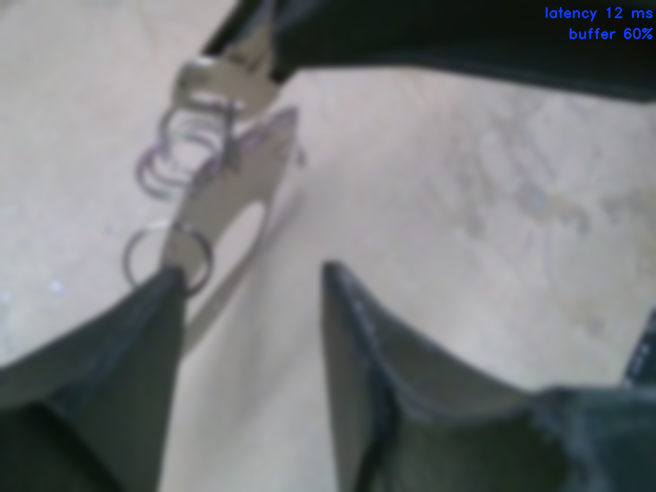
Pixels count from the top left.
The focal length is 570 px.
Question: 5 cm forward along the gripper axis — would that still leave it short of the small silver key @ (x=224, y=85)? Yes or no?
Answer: no

